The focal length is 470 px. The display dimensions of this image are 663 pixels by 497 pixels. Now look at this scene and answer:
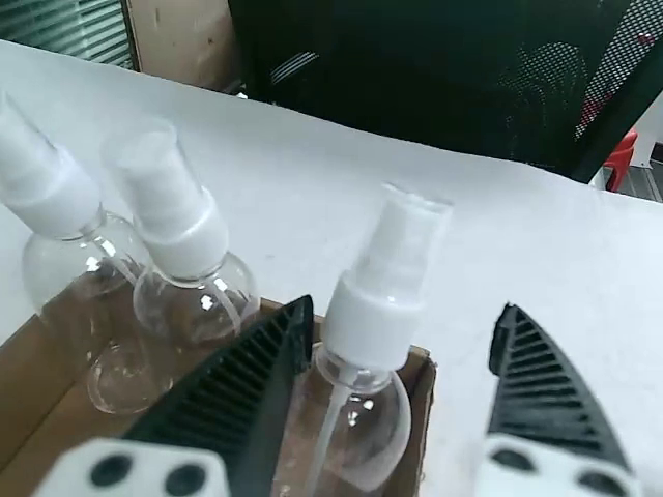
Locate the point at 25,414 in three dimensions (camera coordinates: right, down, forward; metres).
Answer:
(-0.134, 0.071, 0.199)

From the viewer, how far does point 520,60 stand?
489 millimetres

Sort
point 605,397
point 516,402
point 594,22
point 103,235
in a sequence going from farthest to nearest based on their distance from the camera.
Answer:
point 594,22 > point 605,397 > point 103,235 > point 516,402

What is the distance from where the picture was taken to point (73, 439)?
0.672ft

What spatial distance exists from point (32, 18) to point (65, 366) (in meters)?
1.212

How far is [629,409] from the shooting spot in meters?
0.258

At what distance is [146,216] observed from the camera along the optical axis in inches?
4.89

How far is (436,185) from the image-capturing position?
15.38 inches

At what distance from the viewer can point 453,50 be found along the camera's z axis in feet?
1.681

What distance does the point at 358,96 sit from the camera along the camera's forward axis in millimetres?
603

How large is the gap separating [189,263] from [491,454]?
9.6 cm

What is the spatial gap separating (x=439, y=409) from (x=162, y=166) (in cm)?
18.7

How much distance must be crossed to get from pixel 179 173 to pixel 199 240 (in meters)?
0.021

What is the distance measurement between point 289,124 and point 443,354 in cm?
26.6

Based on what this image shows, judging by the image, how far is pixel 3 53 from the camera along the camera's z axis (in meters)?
0.478

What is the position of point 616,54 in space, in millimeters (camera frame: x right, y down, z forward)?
(265, -186, 446)

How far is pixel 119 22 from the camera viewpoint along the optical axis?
1.361 m

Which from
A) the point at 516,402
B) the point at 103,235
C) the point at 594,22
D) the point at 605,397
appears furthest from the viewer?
the point at 594,22

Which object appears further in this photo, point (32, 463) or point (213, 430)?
point (32, 463)

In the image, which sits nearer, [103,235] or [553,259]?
[103,235]

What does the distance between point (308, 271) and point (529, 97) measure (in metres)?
0.367

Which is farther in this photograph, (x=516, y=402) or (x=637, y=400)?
(x=637, y=400)

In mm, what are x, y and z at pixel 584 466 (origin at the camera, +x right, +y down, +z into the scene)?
(37, 33, 71)
